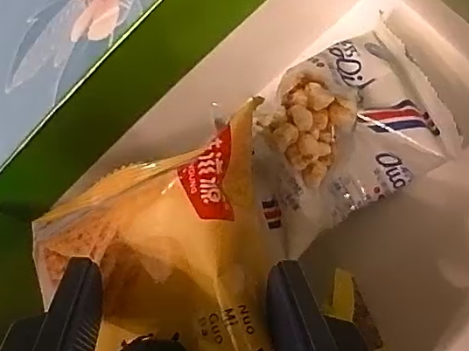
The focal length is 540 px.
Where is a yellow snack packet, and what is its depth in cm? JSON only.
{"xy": [174, 234], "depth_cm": 11.8}
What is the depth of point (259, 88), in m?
0.235
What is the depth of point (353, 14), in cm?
22.1
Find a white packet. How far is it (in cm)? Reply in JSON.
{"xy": [393, 132], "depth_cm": 15.5}
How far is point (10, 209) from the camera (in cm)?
24.0
